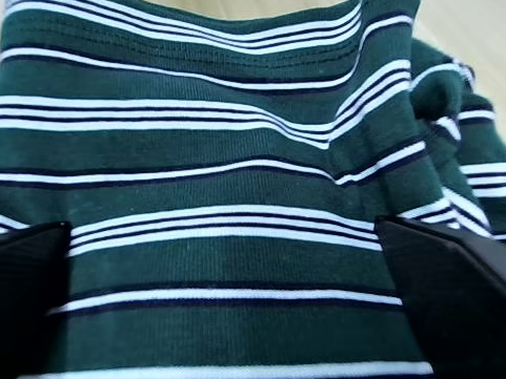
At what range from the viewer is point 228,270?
0.261 feet

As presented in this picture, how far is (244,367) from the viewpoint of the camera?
7.1 centimetres

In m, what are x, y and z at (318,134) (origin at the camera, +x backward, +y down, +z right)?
(-0.122, -0.021, 0.024)

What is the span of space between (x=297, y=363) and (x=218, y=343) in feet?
0.061

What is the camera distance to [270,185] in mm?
98

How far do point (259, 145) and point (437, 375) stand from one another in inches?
3.03

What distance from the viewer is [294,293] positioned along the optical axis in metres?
0.081

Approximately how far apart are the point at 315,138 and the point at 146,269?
0.077m

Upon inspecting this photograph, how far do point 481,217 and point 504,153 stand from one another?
0.110ft

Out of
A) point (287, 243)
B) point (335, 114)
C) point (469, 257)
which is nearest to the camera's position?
point (469, 257)

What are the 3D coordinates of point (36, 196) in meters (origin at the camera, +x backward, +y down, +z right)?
(-0.091, 0.002, -0.064)

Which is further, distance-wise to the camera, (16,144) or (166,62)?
(166,62)

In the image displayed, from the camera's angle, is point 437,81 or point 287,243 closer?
point 287,243

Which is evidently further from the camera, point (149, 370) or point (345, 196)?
point (345, 196)

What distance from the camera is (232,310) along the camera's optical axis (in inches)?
2.96

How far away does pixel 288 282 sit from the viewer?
8.2 centimetres

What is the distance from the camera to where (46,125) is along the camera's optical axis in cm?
9.6

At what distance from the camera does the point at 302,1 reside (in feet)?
0.633

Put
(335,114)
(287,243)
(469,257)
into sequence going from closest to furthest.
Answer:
(469,257) < (287,243) < (335,114)

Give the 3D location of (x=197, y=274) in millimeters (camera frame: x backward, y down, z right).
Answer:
(-78, 21, -14)

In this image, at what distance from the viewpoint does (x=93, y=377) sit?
2.66 inches

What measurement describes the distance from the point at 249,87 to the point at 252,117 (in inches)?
0.76

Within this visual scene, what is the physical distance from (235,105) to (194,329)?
79 millimetres
